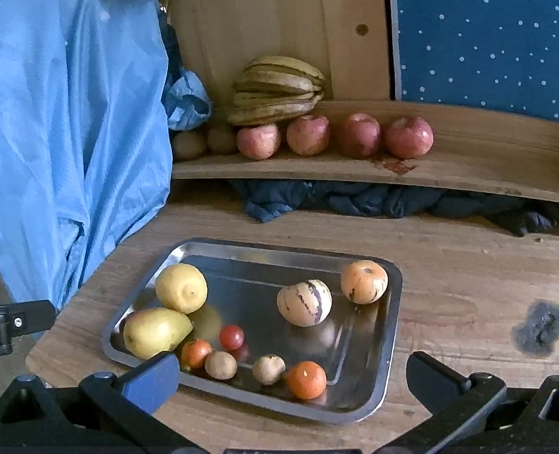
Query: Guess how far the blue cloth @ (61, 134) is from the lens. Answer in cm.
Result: 40.6 centimeters from the camera.
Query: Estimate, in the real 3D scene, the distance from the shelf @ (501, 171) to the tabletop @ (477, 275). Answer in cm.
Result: I get 16.9 centimeters.
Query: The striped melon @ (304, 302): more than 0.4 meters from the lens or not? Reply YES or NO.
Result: NO.
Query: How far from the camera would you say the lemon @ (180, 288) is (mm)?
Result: Depth: 359 millimeters.
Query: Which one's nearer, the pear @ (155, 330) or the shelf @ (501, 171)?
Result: The pear is nearer.
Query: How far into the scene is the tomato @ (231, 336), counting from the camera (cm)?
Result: Roughly 33.4 centimeters.
